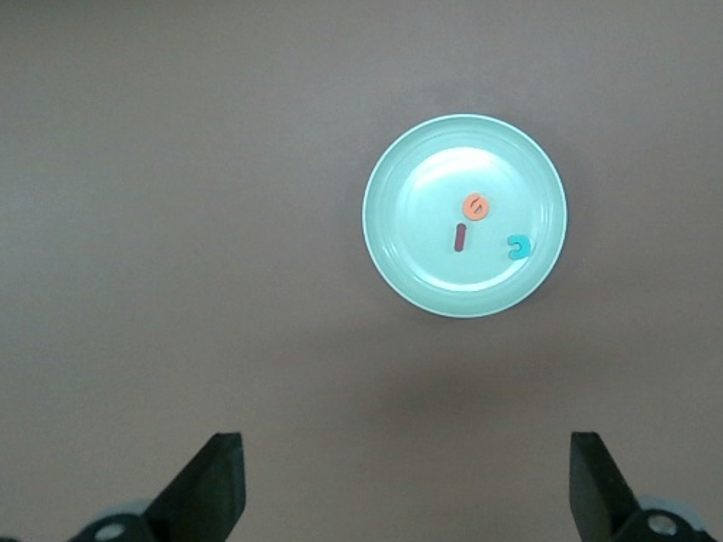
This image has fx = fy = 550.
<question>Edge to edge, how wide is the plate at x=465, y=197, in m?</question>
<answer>0.196</answer>
